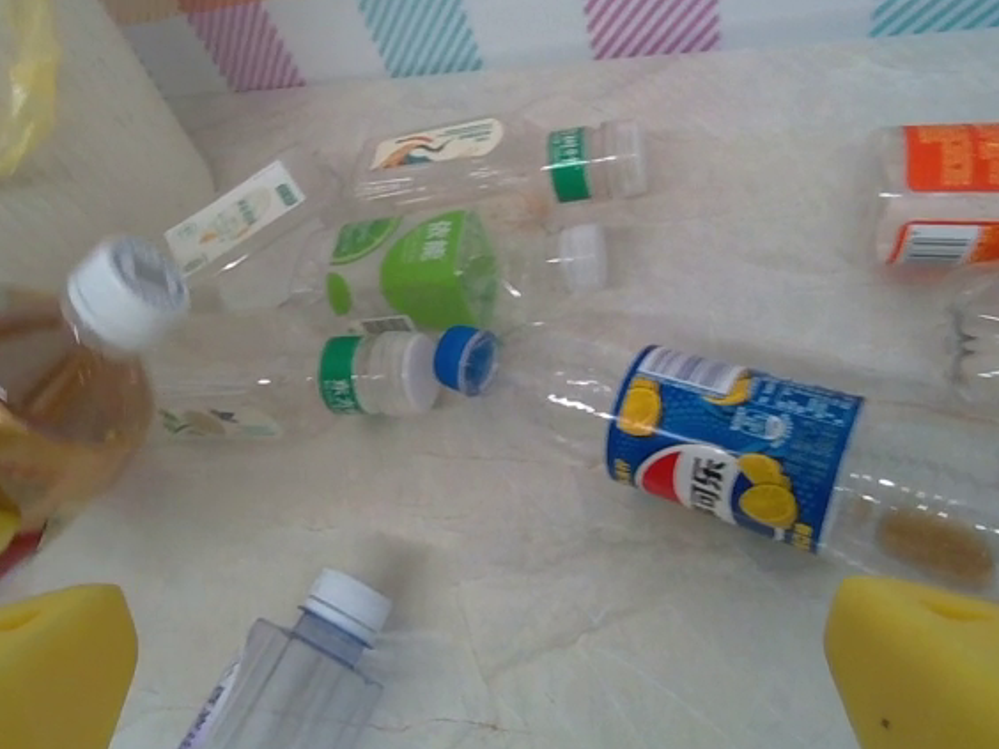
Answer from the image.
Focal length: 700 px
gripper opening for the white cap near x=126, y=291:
30 mm
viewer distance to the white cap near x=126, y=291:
196 mm
